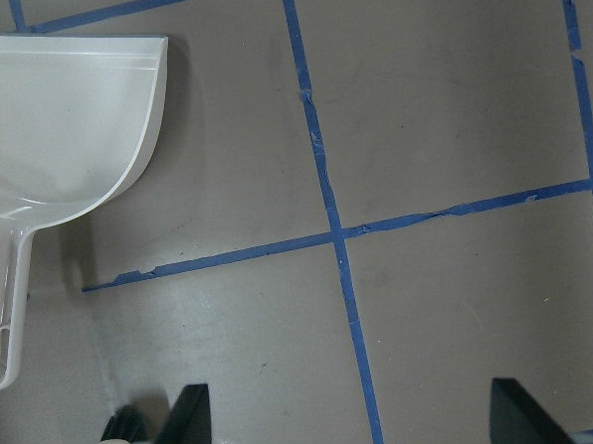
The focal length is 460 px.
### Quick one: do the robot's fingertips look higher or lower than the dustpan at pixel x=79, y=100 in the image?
lower

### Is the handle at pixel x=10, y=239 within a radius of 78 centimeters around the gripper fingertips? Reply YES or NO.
YES

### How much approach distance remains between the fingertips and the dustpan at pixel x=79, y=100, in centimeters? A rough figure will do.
28 centimeters

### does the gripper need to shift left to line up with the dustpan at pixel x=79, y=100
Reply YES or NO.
YES

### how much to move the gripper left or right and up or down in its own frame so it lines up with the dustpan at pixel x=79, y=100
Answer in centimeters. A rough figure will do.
left by 23 centimeters, up by 14 centimeters

